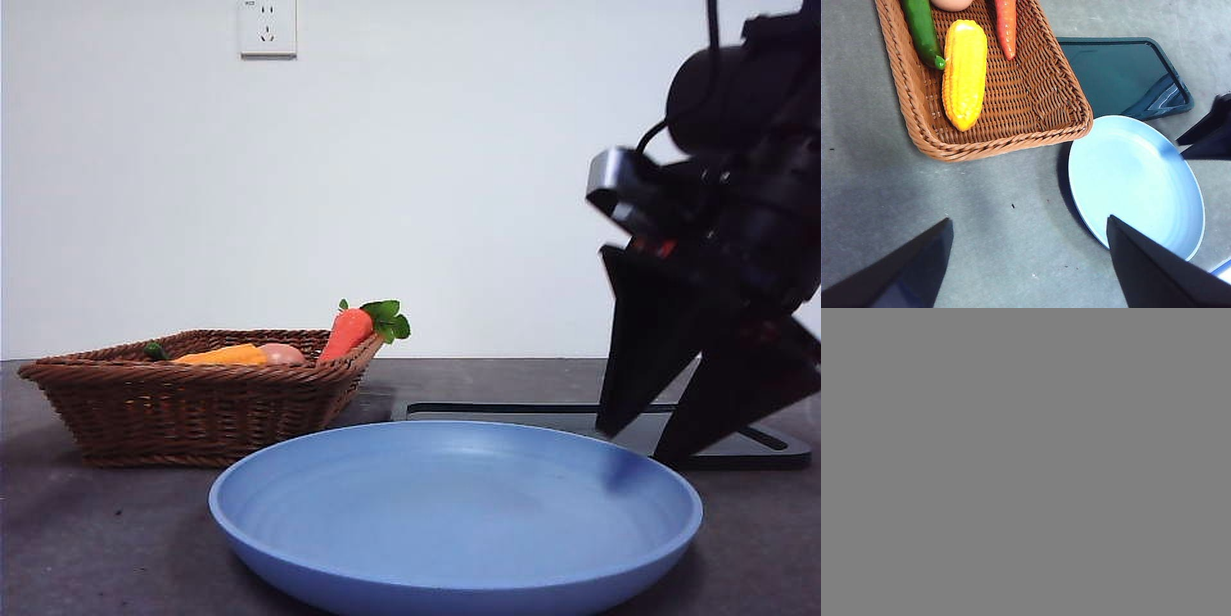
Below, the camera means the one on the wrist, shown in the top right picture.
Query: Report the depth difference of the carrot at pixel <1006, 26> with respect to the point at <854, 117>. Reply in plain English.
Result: Behind the point at <854, 117>, at a greater camera distance, sits the carrot at pixel <1006, 26>, by 8.0 cm.
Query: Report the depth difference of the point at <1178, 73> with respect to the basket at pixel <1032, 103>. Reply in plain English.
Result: Behind the basket at pixel <1032, 103>, at a greater camera distance, sits the point at <1178, 73>, by 18.9 cm.
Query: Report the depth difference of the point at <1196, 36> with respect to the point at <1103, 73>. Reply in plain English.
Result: Behind the point at <1103, 73>, at a greater camera distance, sits the point at <1196, 36>, by 18.5 cm.
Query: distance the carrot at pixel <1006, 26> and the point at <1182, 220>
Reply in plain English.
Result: A string stretched from the carrot at pixel <1006, 26> to the point at <1182, 220> would measure 34.9 cm.
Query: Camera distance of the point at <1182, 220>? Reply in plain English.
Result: The point at <1182, 220> is at a depth of 39.5 cm.
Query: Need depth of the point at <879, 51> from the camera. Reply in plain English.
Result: Measured from the camera, the point at <879, 51> is 34.9 cm away.
